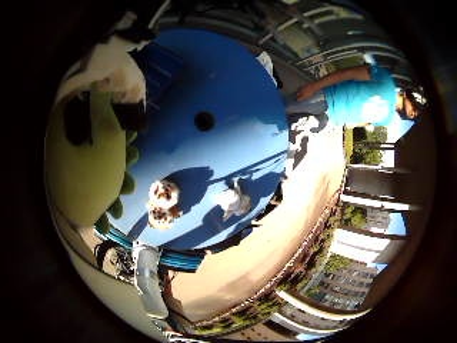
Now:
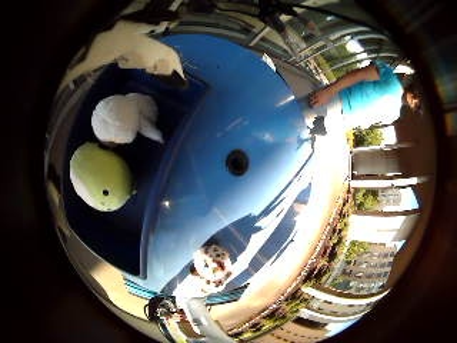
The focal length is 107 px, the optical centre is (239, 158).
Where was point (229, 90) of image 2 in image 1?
[210, 71]
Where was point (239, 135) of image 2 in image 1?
[210, 102]
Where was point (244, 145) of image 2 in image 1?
[213, 109]
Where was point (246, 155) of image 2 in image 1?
[213, 117]
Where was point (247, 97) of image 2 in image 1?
[225, 78]
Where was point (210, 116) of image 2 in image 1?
[190, 85]
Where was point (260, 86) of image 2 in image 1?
[240, 72]
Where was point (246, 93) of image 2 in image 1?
[225, 75]
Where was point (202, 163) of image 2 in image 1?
[176, 114]
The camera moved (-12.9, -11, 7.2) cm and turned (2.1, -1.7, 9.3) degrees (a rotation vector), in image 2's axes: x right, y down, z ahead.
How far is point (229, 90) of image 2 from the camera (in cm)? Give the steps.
Match in image 1: (210, 71)
Lens distortion: too large to triangulate
Depth by eye: about 29.5 cm
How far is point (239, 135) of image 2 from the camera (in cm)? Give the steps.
Match in image 1: (210, 102)
Lens distortion: too large to triangulate
Depth by eye: about 30.5 cm
